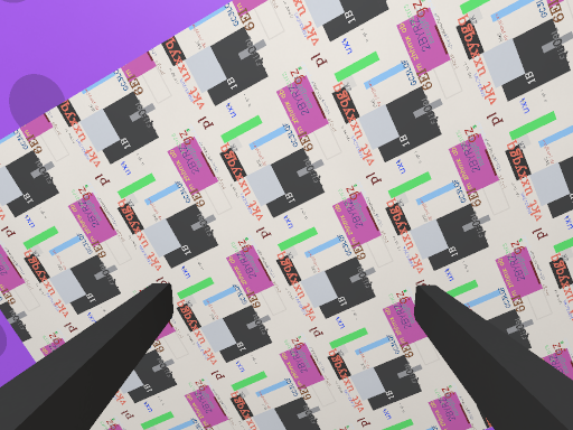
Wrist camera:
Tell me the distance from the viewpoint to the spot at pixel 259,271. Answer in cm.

The z-distance from the camera to the spot at pixel 259,271 is 13.0 cm.

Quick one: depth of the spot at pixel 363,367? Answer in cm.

The camera is separated from the spot at pixel 363,367 by 13.5 cm.

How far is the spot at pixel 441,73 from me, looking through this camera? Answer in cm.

In this image, the depth of the spot at pixel 441,73 is roughly 11.4 cm.

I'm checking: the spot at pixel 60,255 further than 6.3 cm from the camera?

yes

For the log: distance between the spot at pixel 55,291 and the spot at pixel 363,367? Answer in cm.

Between the spot at pixel 55,291 and the spot at pixel 363,367, the distance is 14.2 cm.

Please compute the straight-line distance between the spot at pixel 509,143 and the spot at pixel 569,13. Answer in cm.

The distance of the spot at pixel 509,143 from the spot at pixel 569,13 is about 4.8 cm.

